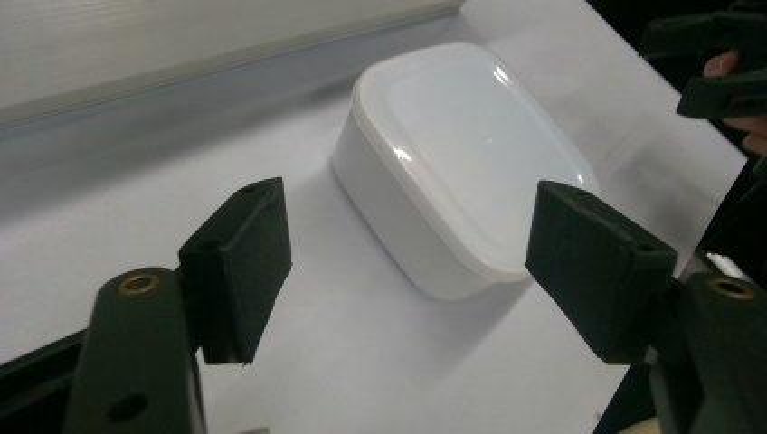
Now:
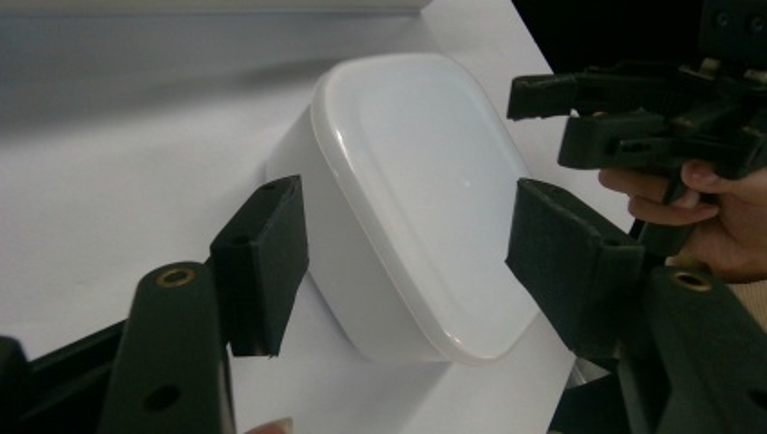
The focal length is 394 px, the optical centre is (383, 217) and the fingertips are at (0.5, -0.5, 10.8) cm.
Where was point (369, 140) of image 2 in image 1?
[399, 120]
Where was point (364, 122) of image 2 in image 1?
[394, 106]
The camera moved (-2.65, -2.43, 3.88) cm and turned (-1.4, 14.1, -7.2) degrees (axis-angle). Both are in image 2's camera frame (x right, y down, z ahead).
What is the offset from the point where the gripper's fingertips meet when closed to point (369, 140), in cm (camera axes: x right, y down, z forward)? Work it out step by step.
Match in image 1: (399, 120)
Lens distortion: small
Without the rotation = (399, 120) rotated by (1.4, -14.1, 7.2) degrees = (314, 105)
Disparity in x = 314 - 369 = -55 px
Pixels from centre = 314 - 383 = -69 px
Depth = (focal length * move right - pixels from centre * move ahead) / disparity = (394 * (-2.65) - (-69) * 3.88) / (-55) = (-1044.1 - (-267.72)) / (-55) = -776.38 / (-55) = 14.1 cm
Right of the camera = (x - centre x) * depth / focal length = (369 - 383) * 14.1 / 394 = -0.5 cm
Down from the camera = (y - centre y) * depth / focal length = (140 - 217) * 14.1 / 394 = -2.8 cm
Offset = (right, down, depth) - fingertips = (-0.5, -2.8, 14.1) - (0.5, -0.5, 10.8) = (-1.0, -2.3, 3.3) cm
Between the fingers? no
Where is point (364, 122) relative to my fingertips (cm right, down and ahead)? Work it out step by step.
Match in image 1: (394, 106)
Lens distortion: small
Without the rotation = (394, 106) rotated by (1.4, -14.1, 7.2) degrees = (311, 89)
Disparity in x = 311 - 364 = -53 px
Pixels from centre = 311 - 383 = -72 px
Depth = (focal length * move right - pixels from centre * move ahead) / disparity = (394 * (-2.65) - (-72) * 3.88) / (-53) = (-1044.1 - (-279.36)) / (-53) = -764.74 / (-53) = 14.4 cm
Right of the camera = (x - centre x) * depth / focal length = (364 - 383) * 14.4 / 394 = -0.7 cm
Down from the camera = (y - centre y) * depth / focal length = (122 - 217) * 14.4 / 394 = -3.5 cm
Offset = (right, down, depth) - fingertips = (-0.7, -3.5, 14.4) - (0.5, -0.5, 10.8) = (-1.2, -3.0, 3.6) cm
Between the fingers? no
